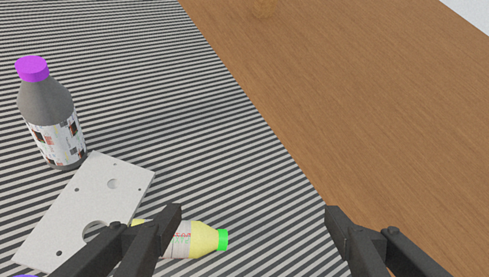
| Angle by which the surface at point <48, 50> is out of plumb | 90° |
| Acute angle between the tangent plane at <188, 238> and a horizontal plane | 14° |
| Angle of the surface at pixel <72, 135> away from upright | 0° |
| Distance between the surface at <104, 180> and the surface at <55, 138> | 4in |
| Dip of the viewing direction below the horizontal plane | 51° |
